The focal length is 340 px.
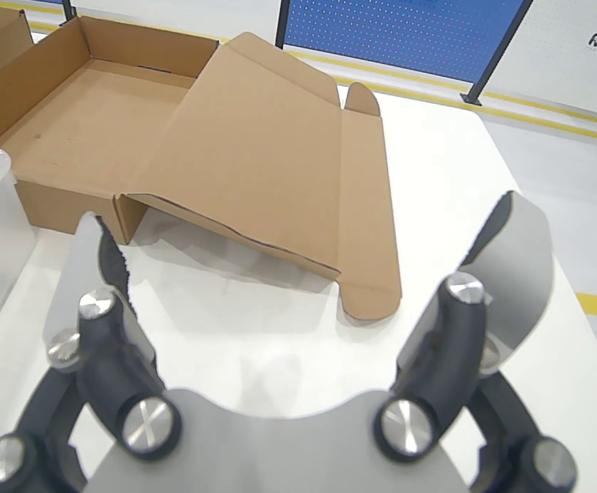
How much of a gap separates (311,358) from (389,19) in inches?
93.53

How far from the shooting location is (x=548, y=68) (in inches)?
84.90

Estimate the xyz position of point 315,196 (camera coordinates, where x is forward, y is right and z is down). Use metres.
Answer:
(0.360, 0.018, -0.053)

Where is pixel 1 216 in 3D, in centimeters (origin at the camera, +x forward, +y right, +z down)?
(23.2, -21.7, -2.0)

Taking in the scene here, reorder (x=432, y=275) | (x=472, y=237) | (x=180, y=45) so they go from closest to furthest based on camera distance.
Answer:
(x=432, y=275) → (x=472, y=237) → (x=180, y=45)

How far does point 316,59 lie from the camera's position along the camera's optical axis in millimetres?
2241

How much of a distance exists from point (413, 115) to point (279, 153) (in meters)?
0.293

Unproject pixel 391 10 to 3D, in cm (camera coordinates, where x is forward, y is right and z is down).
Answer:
(196.1, 59.5, -147.6)

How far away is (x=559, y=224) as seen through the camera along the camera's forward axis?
1.654m

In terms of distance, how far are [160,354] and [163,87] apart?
378 mm

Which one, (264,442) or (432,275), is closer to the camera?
(264,442)

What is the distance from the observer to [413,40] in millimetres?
2108

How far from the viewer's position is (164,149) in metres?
0.303

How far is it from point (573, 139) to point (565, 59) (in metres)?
0.533

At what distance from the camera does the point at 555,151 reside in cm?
206.3

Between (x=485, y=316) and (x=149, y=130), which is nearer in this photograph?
(x=485, y=316)

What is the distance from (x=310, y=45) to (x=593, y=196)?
192.1 centimetres

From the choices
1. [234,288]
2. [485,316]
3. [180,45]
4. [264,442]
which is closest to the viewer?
[264,442]

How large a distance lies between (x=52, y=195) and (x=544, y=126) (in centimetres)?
284.2

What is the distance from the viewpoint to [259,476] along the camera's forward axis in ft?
0.190

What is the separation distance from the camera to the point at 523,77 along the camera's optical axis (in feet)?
7.303

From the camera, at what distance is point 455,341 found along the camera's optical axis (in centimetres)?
7.7

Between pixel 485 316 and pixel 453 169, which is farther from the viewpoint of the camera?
pixel 453 169
